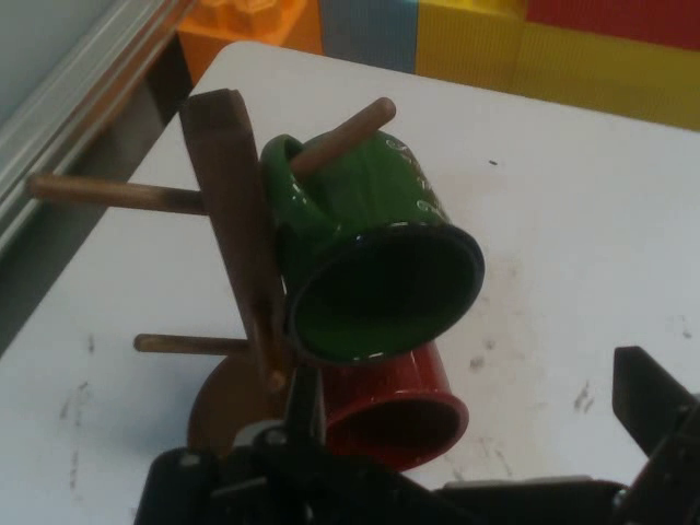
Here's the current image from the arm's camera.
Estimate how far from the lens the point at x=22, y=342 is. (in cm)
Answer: 54.6 cm
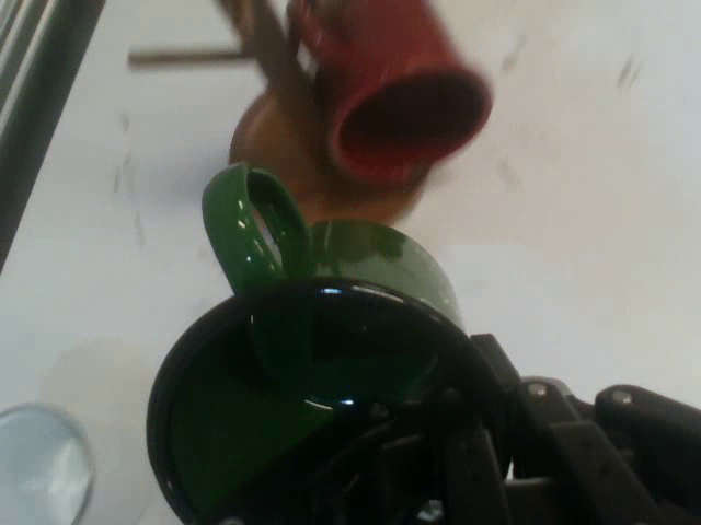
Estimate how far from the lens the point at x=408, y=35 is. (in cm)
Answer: 34.9 cm
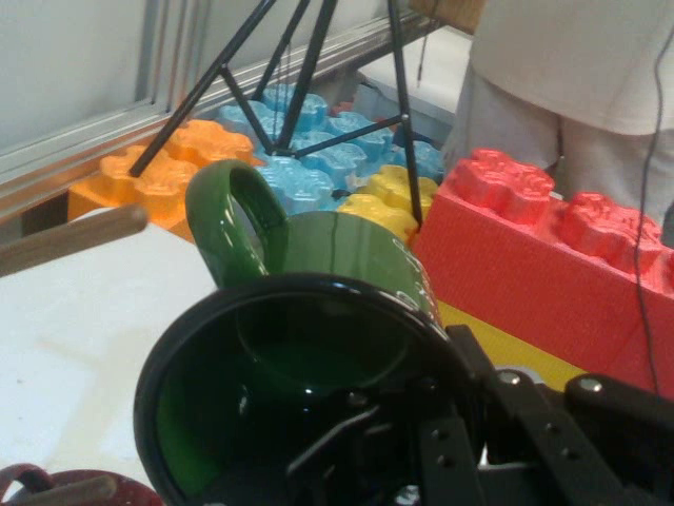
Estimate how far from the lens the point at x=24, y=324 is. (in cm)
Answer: 54.3 cm
